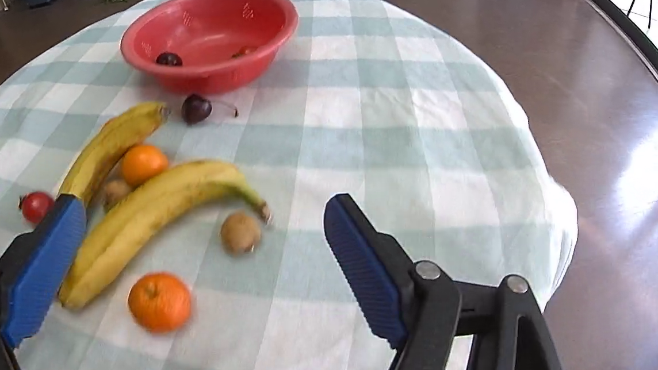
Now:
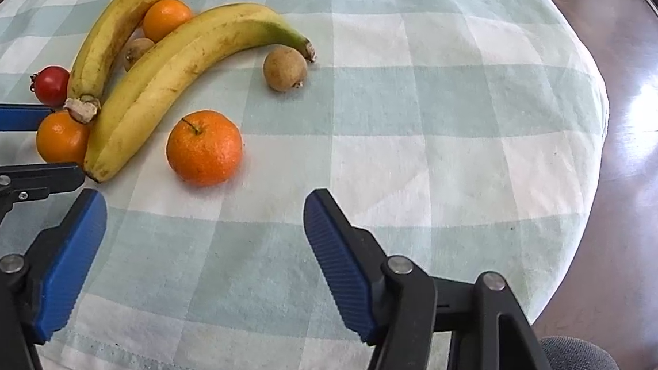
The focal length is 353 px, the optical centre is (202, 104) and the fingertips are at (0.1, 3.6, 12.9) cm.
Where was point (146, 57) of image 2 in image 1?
[118, 208]
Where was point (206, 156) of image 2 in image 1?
[158, 314]
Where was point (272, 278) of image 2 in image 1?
out of view
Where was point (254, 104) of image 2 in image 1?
[209, 261]
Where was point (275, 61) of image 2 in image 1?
[230, 230]
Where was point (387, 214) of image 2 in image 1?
out of view
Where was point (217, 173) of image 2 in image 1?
[167, 326]
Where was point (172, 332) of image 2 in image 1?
out of view
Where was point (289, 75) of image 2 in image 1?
[240, 243]
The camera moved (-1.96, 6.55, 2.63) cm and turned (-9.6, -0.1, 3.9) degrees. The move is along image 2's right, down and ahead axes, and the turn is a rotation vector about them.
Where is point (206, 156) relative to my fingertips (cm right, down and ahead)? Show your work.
Same point in image 1: (158, 314)
Lens distortion: too large to triangulate
Depth ≈ 16.3 cm
Right of the camera = (x − centre x) × depth / focal length = (206 − 202) × 16.3 / 353 = 0.2 cm
Down from the camera = (y − centre y) × depth / focal length = (156 − 104) × 16.3 / 353 = 2.4 cm
Offset = (right, down, depth) − fingertips = (0.2, 2.4, 16.3) − (0.1, 3.6, 12.9) = (0.1, -1.2, 3.4) cm
Between the fingers? no
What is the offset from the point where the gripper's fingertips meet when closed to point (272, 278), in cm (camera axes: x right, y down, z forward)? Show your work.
Same point in image 1: out of view, so can't triangulate
Depth ≈ 13.8 cm
Right of the camera ≈ 3.1 cm
Down from the camera ≈ 7.6 cm
Offset = (right, down, depth) − fingertips = (3.1, 7.6, 13.8) − (0.1, 3.6, 12.9) = (3.0, 4.0, 0.9) cm
Between the fingers? no
